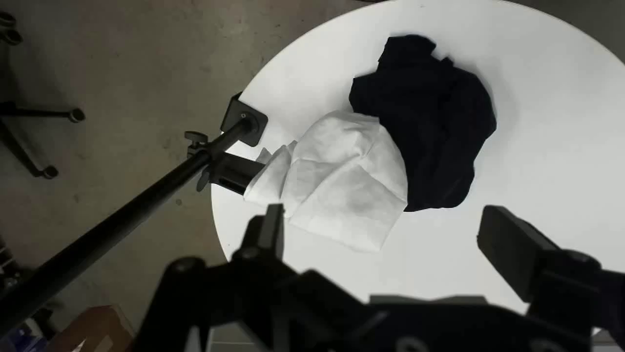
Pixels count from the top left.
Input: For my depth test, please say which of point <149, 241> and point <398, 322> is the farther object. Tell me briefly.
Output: point <149, 241>
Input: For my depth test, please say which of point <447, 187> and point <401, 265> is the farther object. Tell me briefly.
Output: point <401, 265>
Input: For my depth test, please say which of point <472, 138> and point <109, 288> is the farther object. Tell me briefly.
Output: point <109, 288>
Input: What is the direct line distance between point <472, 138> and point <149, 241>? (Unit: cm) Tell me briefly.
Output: Straight line: 198.4 cm.
